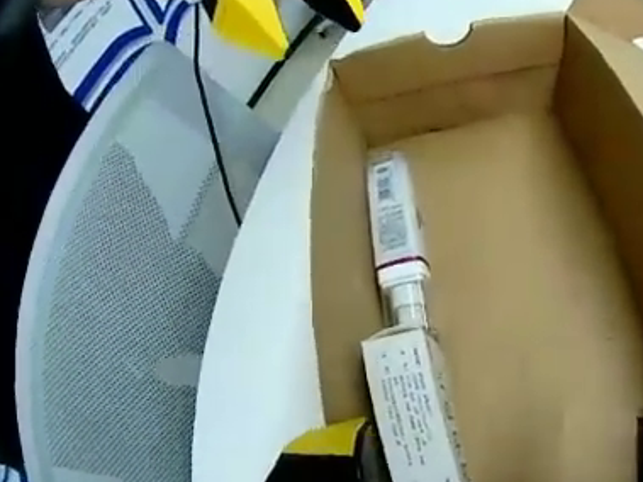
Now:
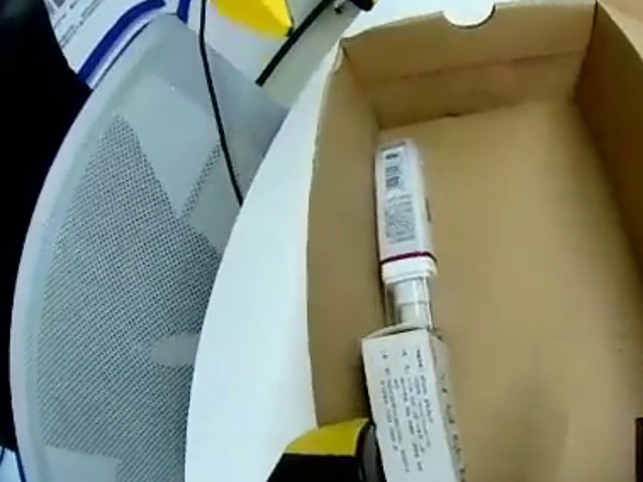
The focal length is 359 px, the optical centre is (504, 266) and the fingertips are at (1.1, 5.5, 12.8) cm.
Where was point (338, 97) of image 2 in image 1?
[331, 115]
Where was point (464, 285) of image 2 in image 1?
[455, 289]
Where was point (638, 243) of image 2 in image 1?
[622, 246]
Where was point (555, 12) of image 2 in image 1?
[529, 28]
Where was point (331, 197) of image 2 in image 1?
[329, 207]
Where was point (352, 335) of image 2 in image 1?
[353, 337]
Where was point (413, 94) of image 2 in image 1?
[398, 112]
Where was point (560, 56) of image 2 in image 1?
[536, 69]
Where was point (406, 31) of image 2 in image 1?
[390, 52]
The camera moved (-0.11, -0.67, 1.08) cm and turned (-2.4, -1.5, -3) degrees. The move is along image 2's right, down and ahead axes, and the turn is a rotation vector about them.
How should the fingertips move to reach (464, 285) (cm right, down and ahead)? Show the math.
Same point in image 1: (455, 289)
Lens distortion: small
Without the rotation = (455, 289) rotated by (2.4, 1.5, 3) degrees = (464, 272)
Parallax in y = 272 - 285 = -13 px
Pixels from centre = 272 - 266 = 6 px
Depth = (focal length · move down - pixels from centre · move ahead) / parallax = (359 · (-0.67) - 6 · 1.08) / (-13) = (-240.53 - 6.48) / (-13) = -247.01 / (-13) = 19.0 cm
Right of the camera = (x - centre x) · depth / focal length = (464 - 504) · 19.0 / 359 = -2.1 cm
Down from the camera = (y - centre y) · depth / focal length = (285 - 266) · 19.0 / 359 = 1.0 cm
Offset = (right, down, depth) - fingertips = (-2.1, 1.0, 19.0) - (1.1, 5.5, 12.8) = (-3.2, -4.5, 6.2) cm
Between the fingers? no
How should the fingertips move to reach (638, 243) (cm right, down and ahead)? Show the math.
Same point in image 1: (622, 246)
Lens distortion: small
Without the rotation = (622, 246) rotated by (2.4, 1.5, 3) degrees = (634, 237)
Parallax in y = 237 - 243 = -6 px, too small to triangulate
Depth ≈ 19.8 cm
Right of the camera ≈ 7.8 cm
Down from the camera ≈ -1.3 cm
Offset = (right, down, depth) - fingertips = (7.8, -1.3, 19.8) - (1.1, 5.5, 12.8) = (6.7, -6.8, 7.0) cm
Between the fingers? no
